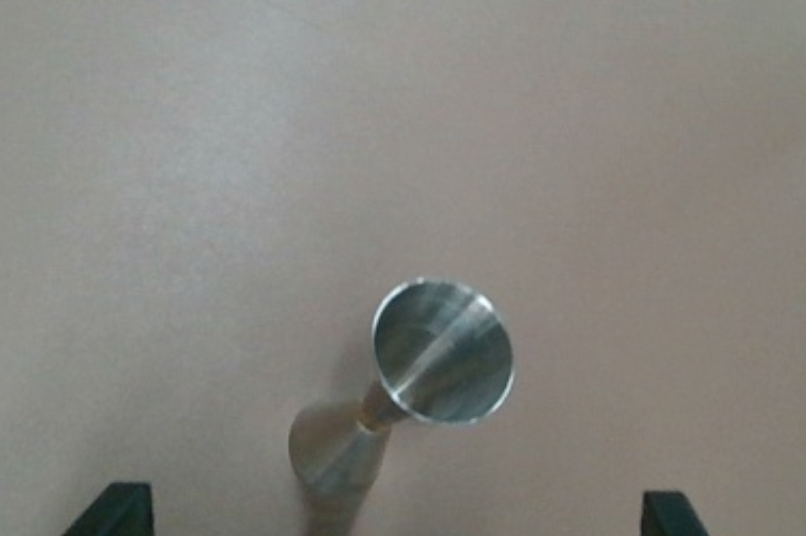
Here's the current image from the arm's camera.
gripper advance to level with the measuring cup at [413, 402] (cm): 9.3
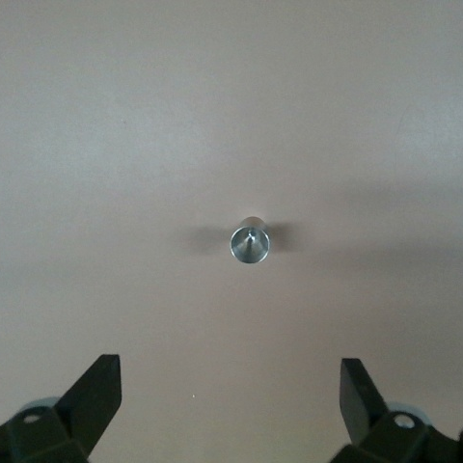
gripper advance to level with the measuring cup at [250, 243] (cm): 31.2
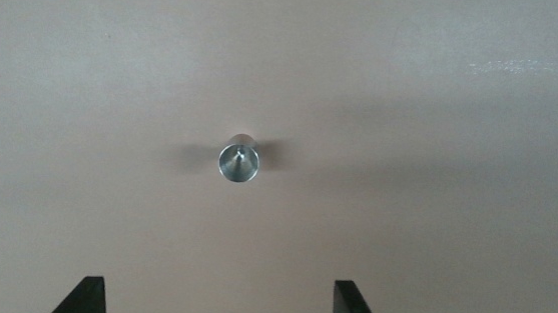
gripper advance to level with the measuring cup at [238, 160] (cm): 31.5
